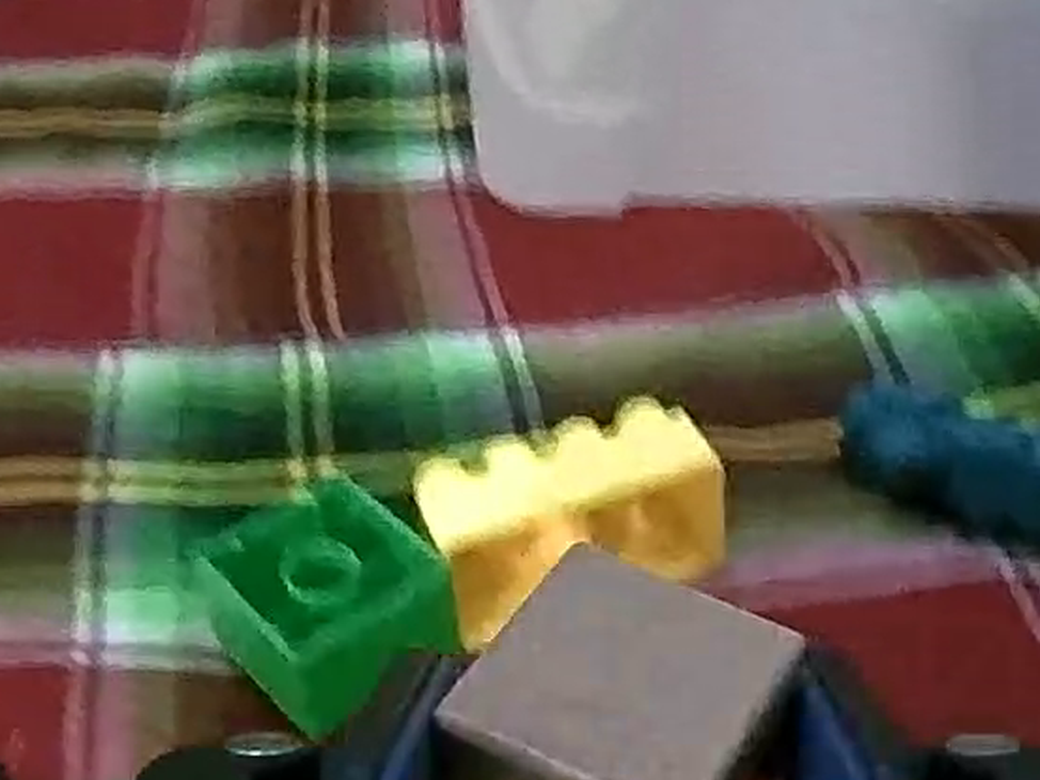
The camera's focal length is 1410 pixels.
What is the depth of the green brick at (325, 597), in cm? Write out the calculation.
Actual size ≈ 3.7 cm
Endpoints: (231, 662), (420, 532)
Size in pixels = √((420 − 231)² + (662 − 532)²) = 229 px
Depth = focal length × actual size ÷ size in pixels = 1410 × 3.7 ÷ 229 = 22.8 cm
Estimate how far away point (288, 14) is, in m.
0.457
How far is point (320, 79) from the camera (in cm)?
41.4
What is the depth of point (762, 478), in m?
0.266
